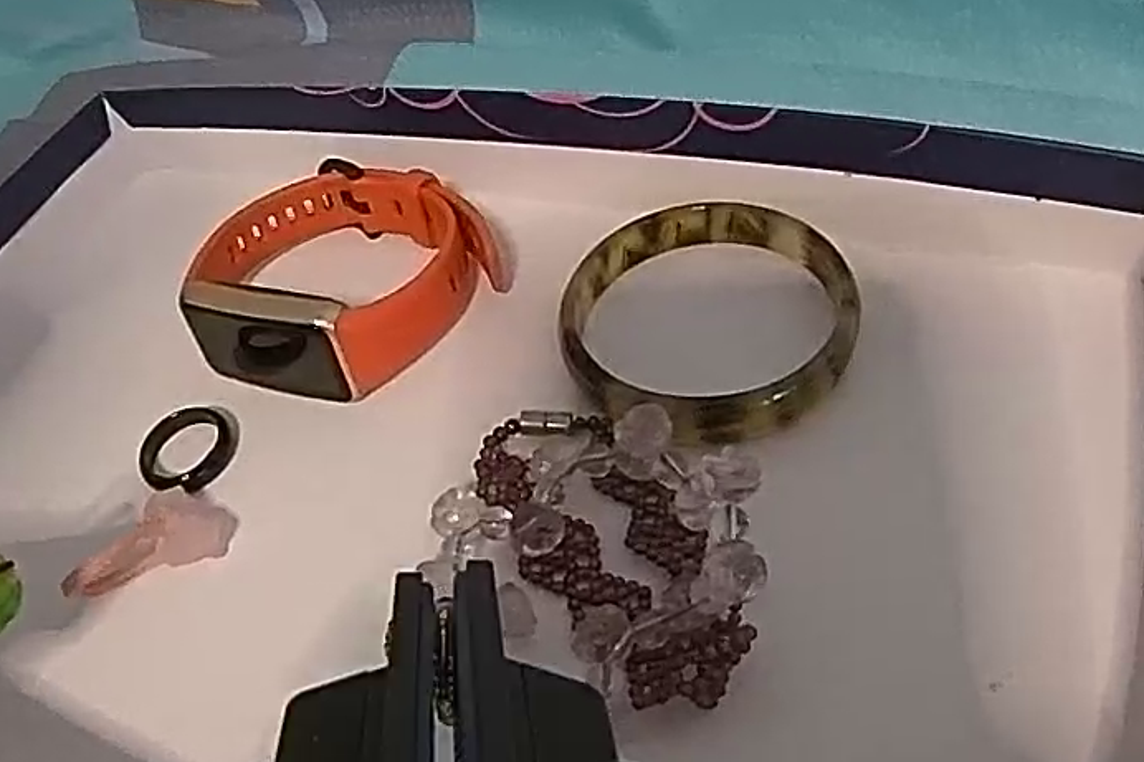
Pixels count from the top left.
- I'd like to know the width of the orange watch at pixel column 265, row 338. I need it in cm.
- 6.9 centimeters.
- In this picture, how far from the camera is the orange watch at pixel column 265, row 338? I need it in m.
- 0.214 meters.
